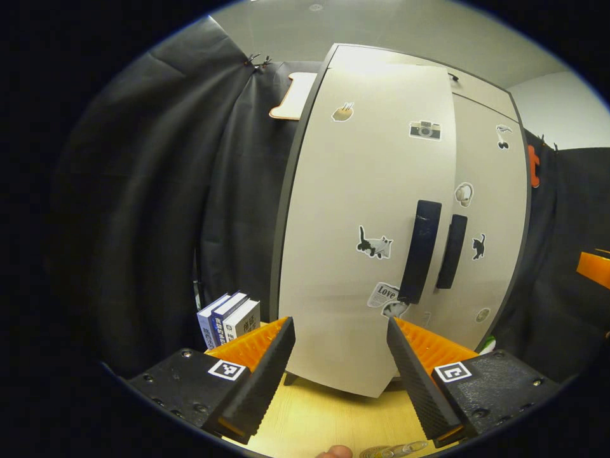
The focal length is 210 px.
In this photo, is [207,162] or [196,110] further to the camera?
[207,162]

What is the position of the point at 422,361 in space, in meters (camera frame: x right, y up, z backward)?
(0.056, -0.079, -0.070)

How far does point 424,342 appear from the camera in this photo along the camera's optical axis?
89mm

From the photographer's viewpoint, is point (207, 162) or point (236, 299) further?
point (207, 162)

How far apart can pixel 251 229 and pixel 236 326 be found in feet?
1.267

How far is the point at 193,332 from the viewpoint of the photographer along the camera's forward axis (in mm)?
605

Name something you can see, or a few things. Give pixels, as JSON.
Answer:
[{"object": "square white tag", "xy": [226, 369]}, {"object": "flat black block", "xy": [183, 385]}]

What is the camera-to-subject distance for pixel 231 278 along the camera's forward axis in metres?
0.713

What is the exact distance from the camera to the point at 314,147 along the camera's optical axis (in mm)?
301

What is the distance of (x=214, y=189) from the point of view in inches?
26.87

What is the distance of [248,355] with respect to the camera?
9.0 centimetres

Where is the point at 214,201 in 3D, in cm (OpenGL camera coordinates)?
(-33.3, 10.9, -68.2)

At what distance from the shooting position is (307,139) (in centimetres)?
30.6

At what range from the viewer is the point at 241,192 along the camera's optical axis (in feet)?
2.286

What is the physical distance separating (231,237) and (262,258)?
0.141 m

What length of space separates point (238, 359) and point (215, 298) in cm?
72.0

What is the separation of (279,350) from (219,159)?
0.760 meters

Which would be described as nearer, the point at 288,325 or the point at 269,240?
the point at 288,325
